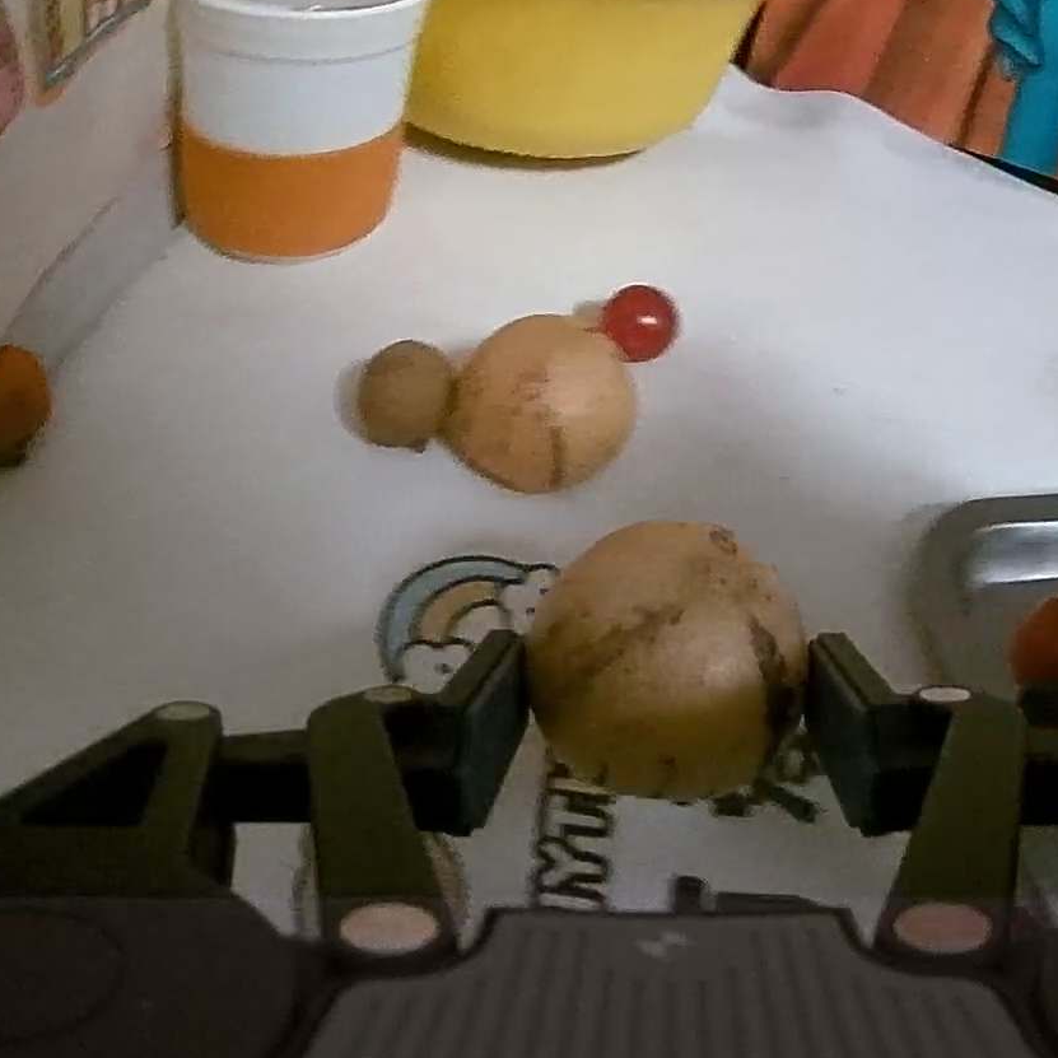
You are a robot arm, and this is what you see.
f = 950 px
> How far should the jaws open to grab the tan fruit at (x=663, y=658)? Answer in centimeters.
approximately 4.3 cm
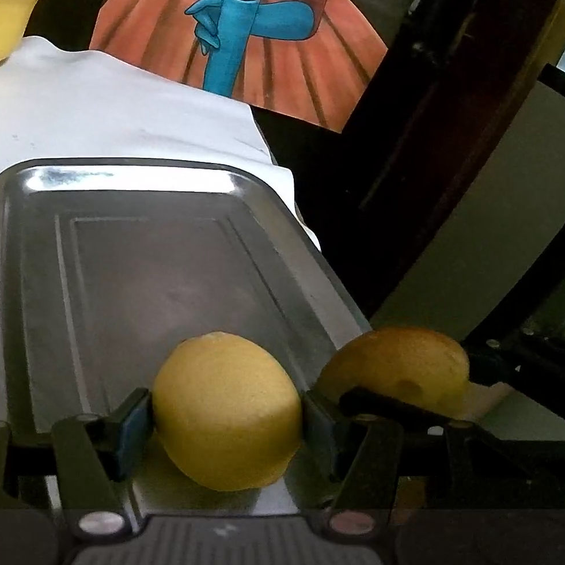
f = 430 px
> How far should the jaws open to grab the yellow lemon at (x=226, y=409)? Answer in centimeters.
approximately 5.1 cm
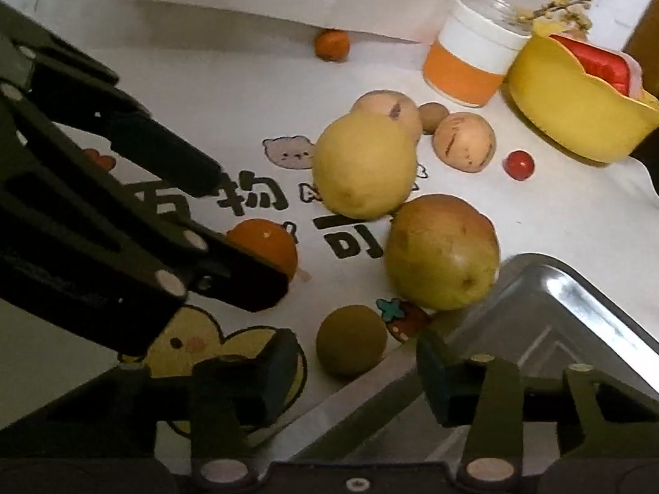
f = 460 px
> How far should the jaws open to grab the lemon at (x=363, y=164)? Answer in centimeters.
approximately 5.5 cm
